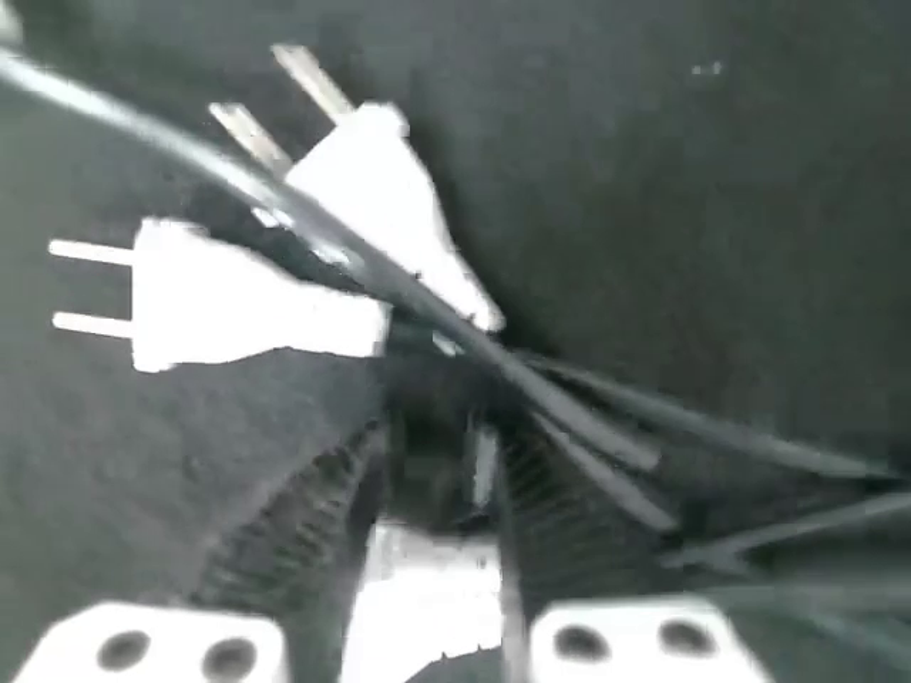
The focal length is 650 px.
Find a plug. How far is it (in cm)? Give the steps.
Pixel: (214, 302)
Opposite edges: (215, 240), (224, 362)
Span in the image = √((224 − 215)² + (362 − 240)²) = 122 px
Real span ≈ 1.9 cm
Depth = focal length × real span / span in the image = 650 × 1.9 / 122 = 10.1 cm
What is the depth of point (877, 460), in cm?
10.6
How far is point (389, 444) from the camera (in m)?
0.111
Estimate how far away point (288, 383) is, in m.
0.112
